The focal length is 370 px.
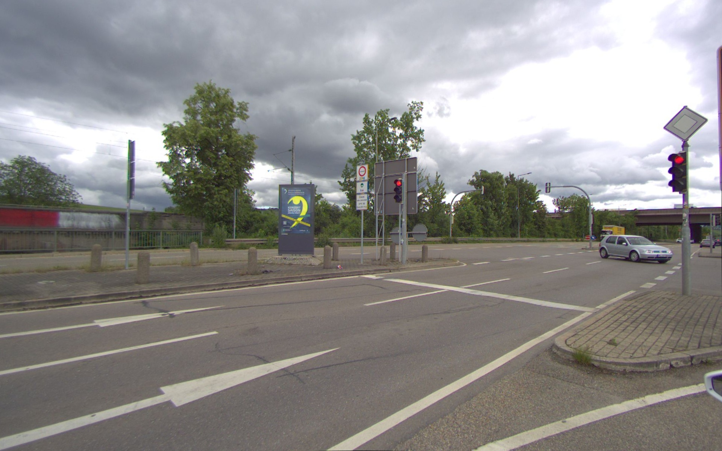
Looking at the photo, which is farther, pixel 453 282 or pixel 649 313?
pixel 453 282

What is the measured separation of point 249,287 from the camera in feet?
28.4

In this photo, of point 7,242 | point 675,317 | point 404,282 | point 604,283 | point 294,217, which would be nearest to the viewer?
point 675,317

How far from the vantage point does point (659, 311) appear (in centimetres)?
626

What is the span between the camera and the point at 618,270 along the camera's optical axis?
47.4 feet

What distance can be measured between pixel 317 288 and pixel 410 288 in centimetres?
223

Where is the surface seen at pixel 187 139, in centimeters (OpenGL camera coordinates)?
(-1031, 502, -2173)

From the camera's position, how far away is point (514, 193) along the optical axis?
6375 cm

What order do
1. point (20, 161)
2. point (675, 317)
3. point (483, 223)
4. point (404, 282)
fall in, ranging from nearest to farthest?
point (675, 317) → point (404, 282) → point (20, 161) → point (483, 223)

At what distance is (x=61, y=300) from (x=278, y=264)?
6.18 meters

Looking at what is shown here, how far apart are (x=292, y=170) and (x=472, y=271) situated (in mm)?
26060

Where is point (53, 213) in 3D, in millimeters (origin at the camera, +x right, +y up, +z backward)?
(-19220, 872, -22918)

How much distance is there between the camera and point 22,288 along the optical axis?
730 centimetres

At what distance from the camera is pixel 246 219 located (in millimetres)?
27094

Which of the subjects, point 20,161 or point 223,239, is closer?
point 223,239

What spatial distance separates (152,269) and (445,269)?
30.4ft

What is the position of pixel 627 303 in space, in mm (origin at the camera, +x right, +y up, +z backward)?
(4879, -1347, -6862)

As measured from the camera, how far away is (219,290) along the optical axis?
8239 millimetres

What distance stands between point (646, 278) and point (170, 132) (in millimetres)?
24305

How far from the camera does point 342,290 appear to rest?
8664 millimetres

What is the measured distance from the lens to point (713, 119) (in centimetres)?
839

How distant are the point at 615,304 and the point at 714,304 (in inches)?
85.6

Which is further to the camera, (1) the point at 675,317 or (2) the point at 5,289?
(2) the point at 5,289
